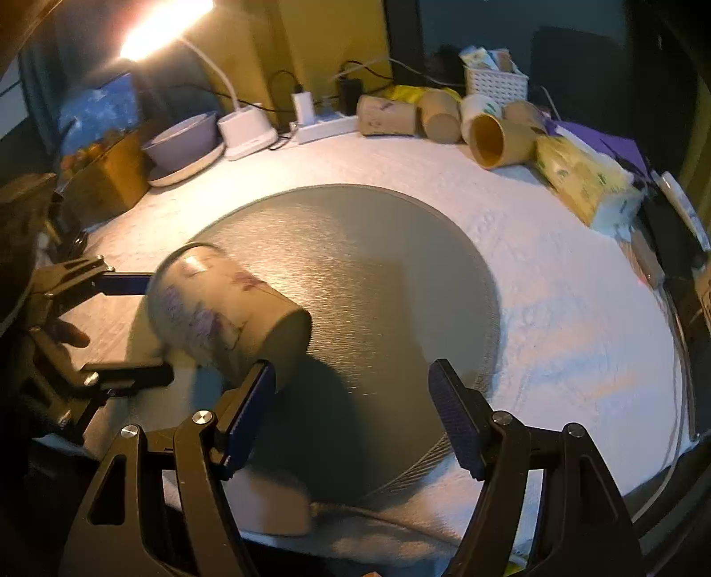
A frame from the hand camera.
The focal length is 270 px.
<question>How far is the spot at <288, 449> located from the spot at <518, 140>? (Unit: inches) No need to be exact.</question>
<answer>14</answer>
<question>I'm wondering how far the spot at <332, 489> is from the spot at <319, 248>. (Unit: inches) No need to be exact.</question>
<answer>7</answer>
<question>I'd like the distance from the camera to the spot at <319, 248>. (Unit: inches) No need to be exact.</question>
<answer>9</answer>
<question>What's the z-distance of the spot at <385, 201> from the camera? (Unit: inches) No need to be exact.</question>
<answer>10</answer>
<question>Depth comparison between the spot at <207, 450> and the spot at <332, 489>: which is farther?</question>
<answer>spot at <332, 489></answer>
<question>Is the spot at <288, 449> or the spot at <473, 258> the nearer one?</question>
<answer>spot at <288, 449></answer>
